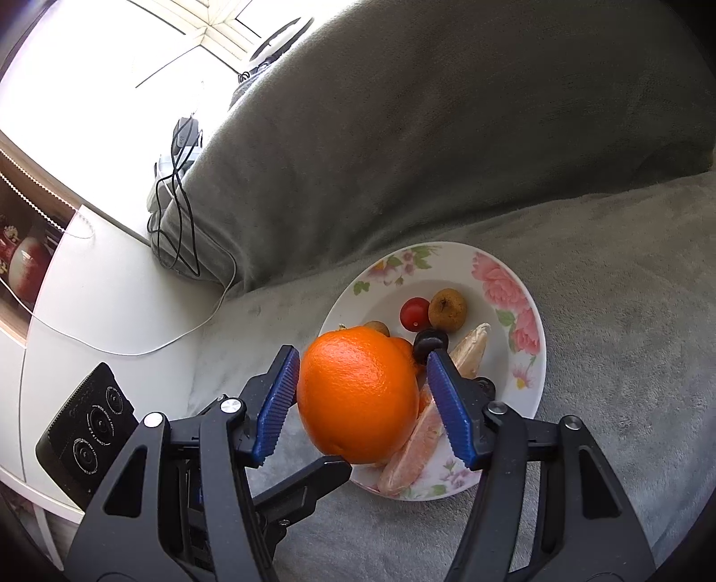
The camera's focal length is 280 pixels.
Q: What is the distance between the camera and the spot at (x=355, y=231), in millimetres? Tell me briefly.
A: The distance between the lens and the spot at (x=355, y=231) is 294 mm.
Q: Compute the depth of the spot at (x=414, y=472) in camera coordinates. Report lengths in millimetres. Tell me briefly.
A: From the lens, the spot at (x=414, y=472) is about 125 mm away.
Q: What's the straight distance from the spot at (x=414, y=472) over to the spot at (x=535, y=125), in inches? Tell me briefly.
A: Measured point to point, the spot at (x=414, y=472) and the spot at (x=535, y=125) are 9.1 in apart.
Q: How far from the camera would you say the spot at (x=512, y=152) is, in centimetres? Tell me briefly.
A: The spot at (x=512, y=152) has a depth from the camera of 16.5 cm.
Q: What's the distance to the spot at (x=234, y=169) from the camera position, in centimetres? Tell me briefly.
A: The estimated depth of the spot at (x=234, y=169) from the camera is 23.5 cm.
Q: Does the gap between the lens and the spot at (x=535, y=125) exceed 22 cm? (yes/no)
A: no
